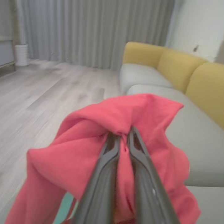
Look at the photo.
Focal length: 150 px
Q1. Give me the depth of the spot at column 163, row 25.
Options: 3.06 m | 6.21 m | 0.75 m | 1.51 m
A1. 3.06 m

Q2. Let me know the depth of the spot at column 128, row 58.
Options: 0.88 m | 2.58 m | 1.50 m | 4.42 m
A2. 2.58 m

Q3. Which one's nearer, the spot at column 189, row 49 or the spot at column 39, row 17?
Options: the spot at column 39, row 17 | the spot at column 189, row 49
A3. the spot at column 189, row 49

